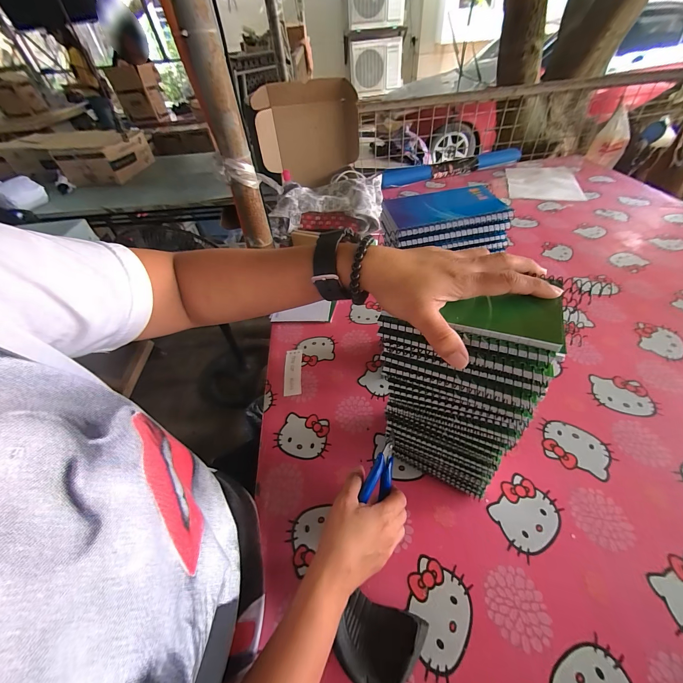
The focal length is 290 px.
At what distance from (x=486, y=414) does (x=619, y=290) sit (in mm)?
614

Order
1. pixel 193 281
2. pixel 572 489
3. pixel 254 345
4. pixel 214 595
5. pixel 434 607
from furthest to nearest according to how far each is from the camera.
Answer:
pixel 254 345
pixel 572 489
pixel 434 607
pixel 193 281
pixel 214 595

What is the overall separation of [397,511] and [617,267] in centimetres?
77.6

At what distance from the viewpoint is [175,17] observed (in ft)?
1.499

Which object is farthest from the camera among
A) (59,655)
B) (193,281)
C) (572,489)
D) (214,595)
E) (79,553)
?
(572,489)

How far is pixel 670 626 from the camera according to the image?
292mm

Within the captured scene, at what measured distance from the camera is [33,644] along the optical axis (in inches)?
4.96

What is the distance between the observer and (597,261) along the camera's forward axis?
0.695m

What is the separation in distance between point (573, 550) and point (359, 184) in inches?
36.08

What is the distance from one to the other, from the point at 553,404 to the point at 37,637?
22.71 inches

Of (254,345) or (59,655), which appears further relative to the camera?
(254,345)

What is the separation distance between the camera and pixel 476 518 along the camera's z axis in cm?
37.0

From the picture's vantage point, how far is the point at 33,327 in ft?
0.655

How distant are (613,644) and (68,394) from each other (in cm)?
53.2

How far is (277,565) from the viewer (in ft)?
1.166

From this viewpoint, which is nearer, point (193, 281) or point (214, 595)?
point (214, 595)

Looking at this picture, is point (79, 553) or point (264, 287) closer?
point (79, 553)

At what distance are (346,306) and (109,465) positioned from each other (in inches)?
21.13

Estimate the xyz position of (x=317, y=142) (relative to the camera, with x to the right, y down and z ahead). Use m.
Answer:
(-0.092, -0.751, 1.088)

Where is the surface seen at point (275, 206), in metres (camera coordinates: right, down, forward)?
(-0.200, -0.406, 0.870)

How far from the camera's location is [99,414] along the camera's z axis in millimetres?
196

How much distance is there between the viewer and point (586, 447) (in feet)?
1.355

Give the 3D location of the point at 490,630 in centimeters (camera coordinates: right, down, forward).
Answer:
(15.5, 30.2, 30.2)
